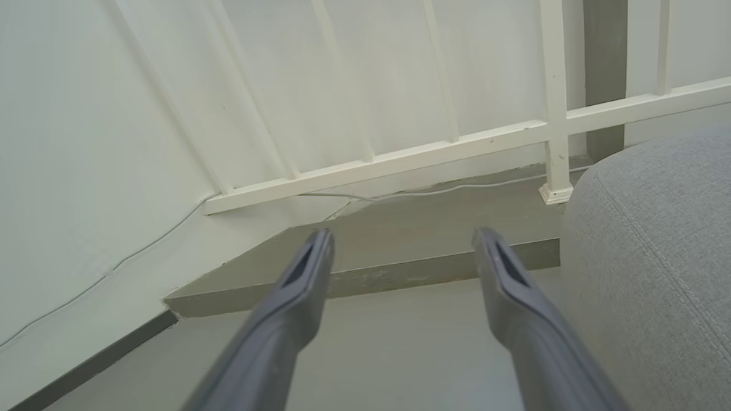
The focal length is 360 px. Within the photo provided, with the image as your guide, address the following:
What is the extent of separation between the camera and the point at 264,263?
3.029ft

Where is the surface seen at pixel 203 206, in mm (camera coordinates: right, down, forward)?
(-402, 3, 919)

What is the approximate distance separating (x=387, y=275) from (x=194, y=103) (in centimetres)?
60.0

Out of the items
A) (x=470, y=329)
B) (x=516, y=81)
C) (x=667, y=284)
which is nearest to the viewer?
(x=667, y=284)

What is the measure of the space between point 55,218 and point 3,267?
0.449 ft

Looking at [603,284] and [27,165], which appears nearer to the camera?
[603,284]

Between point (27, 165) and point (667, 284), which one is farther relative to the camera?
point (27, 165)

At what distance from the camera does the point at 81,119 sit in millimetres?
758

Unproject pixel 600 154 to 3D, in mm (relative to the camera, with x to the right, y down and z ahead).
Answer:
(580, -127, 832)

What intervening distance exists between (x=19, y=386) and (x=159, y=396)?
1.189 ft

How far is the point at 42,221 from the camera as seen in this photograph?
0.764 metres

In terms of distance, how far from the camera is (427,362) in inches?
23.66

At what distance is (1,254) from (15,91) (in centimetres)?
32.8

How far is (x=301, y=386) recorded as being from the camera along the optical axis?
64.8cm

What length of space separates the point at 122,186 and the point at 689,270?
0.978 m

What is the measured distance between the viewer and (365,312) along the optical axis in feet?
2.471

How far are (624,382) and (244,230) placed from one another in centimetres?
91.4

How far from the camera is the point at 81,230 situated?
80.4 centimetres

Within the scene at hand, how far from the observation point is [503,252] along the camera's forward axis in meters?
0.092

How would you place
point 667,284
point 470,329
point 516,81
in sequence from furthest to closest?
point 516,81 → point 470,329 → point 667,284

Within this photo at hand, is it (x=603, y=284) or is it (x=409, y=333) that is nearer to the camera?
(x=603, y=284)

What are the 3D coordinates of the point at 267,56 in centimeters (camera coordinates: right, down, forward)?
(-24.5, -37.6, 92.3)

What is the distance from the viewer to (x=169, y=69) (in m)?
0.810
